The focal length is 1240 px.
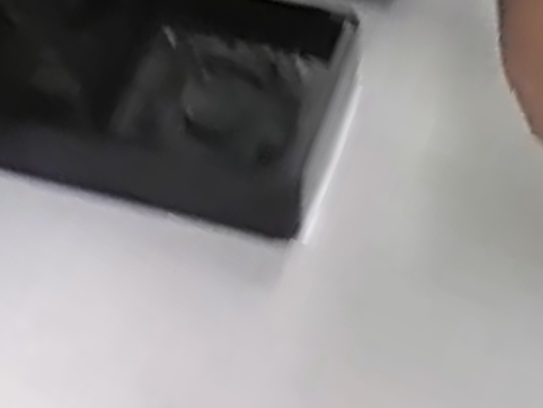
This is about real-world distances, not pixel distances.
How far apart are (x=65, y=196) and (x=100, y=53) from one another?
4.2 cm

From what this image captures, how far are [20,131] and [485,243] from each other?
0.130 metres

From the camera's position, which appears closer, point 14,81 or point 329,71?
point 14,81

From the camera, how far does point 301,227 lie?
34.1 cm

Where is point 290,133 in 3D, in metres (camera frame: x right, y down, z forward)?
(0.005, -0.020, 0.357)

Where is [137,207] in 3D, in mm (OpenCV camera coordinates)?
(-37, 1, 341)

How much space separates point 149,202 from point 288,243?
0.040 meters

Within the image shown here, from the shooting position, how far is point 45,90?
0.326 meters

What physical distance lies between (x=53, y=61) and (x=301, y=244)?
0.272 ft

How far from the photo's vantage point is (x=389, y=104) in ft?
1.235

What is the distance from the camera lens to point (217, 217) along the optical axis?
13.37 inches

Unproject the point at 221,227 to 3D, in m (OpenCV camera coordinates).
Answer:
(-0.014, 0.006, 0.339)

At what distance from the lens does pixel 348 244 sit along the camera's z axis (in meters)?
0.340

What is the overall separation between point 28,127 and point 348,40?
9.7cm

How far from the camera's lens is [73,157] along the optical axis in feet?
1.107

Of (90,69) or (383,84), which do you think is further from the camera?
(383,84)

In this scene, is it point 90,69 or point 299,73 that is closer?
point 90,69

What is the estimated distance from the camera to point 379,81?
0.382 m

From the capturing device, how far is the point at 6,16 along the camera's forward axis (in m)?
0.314

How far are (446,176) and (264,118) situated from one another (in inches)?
2.14

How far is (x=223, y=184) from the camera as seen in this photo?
341 millimetres
